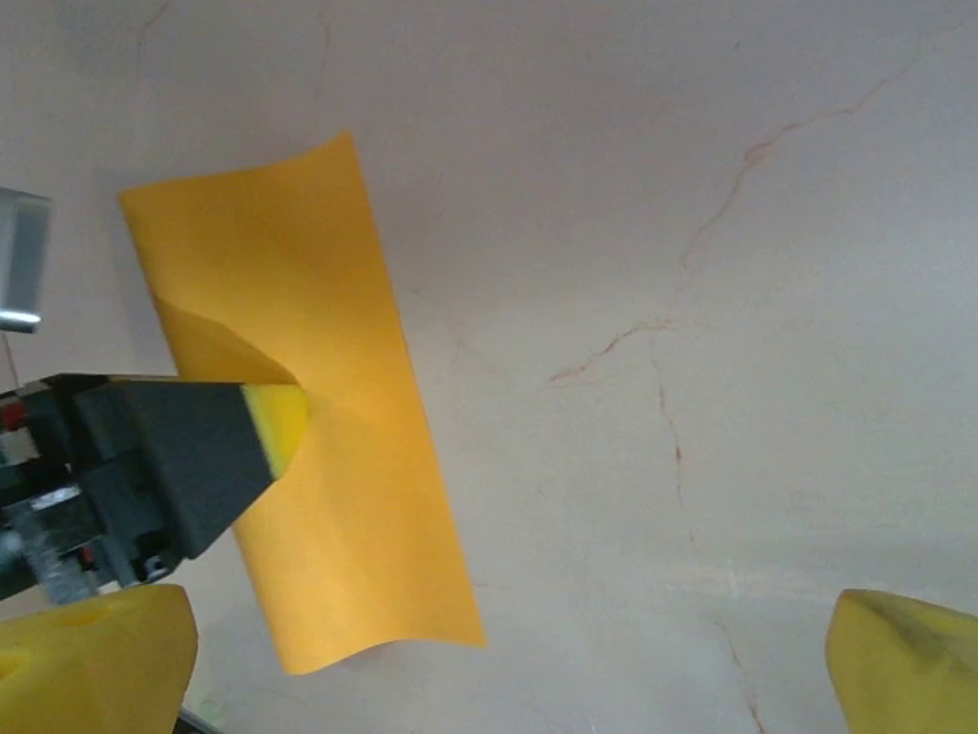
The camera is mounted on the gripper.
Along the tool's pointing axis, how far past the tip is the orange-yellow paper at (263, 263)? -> The orange-yellow paper: 19.8 cm.
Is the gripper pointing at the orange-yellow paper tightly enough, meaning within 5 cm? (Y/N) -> N
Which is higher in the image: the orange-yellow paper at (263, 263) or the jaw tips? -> The orange-yellow paper at (263, 263) is higher in the image.
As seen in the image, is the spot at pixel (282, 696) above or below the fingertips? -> The spot at pixel (282, 696) appears below the fingertips in the image.
